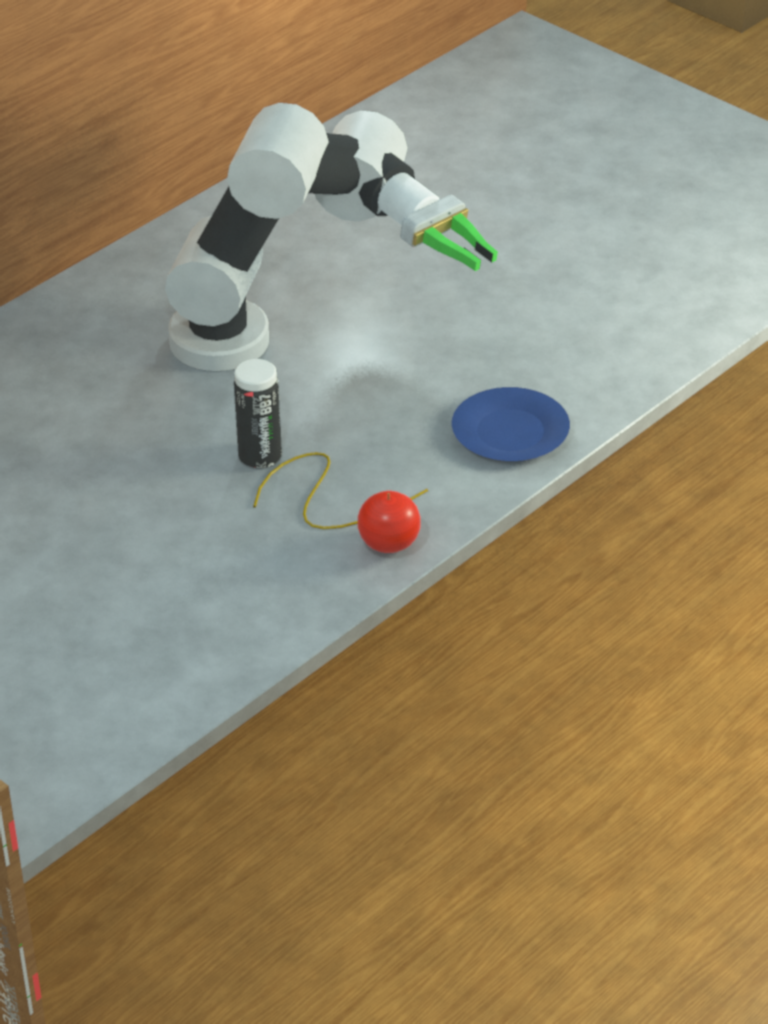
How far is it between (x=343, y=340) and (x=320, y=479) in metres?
0.320

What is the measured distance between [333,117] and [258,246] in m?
0.679

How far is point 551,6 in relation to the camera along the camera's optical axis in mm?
5707

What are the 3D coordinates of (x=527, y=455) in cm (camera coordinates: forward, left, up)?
(355.3, -19.6, 7.7)

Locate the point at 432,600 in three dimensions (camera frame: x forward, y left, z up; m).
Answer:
(4.254, -0.079, -0.144)

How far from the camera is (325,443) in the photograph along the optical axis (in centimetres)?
359.9

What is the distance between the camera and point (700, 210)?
158.26 inches

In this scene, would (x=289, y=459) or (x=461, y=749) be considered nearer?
(x=289, y=459)

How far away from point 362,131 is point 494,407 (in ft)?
1.415

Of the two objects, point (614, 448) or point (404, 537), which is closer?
point (404, 537)

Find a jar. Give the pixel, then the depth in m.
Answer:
(257, 413), 3.490 m

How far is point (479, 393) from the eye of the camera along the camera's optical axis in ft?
11.988

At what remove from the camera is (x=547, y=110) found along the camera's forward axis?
4244 millimetres

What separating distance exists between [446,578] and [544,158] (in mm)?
705

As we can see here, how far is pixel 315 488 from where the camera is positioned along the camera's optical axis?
11.549 feet

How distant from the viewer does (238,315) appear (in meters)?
3.712

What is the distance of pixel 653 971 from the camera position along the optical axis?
366.4 cm

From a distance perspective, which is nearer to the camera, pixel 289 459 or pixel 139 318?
pixel 289 459
